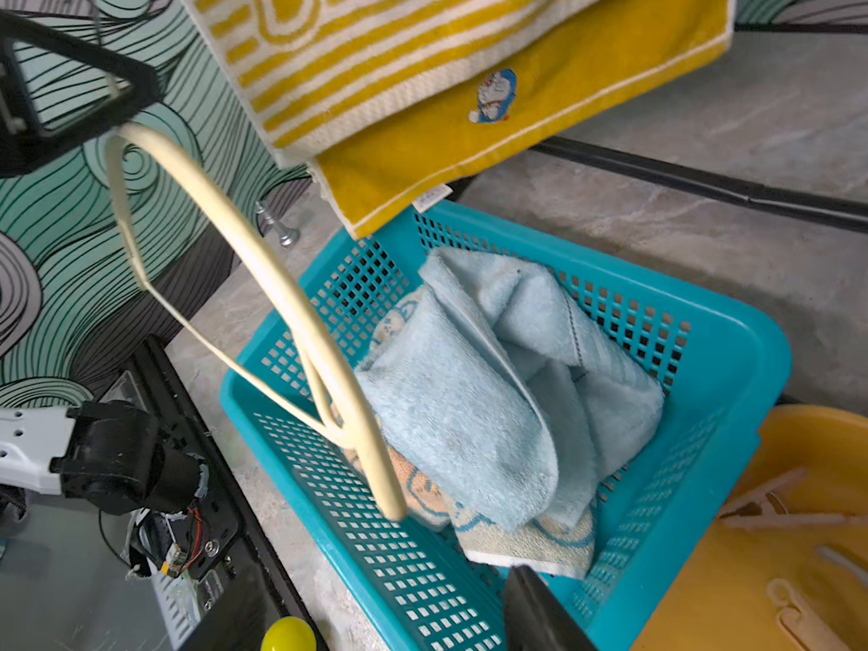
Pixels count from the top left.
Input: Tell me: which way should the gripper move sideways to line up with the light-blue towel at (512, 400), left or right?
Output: right
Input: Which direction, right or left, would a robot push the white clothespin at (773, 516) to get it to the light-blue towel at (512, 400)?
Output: left
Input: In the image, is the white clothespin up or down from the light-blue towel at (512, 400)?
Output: down
